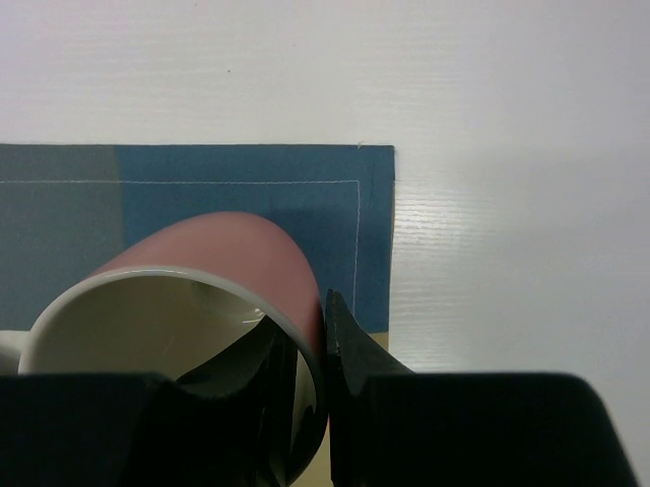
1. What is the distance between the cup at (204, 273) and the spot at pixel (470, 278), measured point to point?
About 7.3 inches.
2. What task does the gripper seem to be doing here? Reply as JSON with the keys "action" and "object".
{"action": "gripping by the rim", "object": "pink cup"}
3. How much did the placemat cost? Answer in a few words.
Can't tell from the photo.
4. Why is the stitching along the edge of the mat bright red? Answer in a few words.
It isn't red; it's pale.
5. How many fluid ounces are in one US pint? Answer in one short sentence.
One US pint is 16 US fluid ounces.
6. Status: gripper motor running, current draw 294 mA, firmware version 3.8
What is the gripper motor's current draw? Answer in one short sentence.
The gripper motor's current draw is 294 mA.
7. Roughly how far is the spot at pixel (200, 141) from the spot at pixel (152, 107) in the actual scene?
About 1.3 inches.
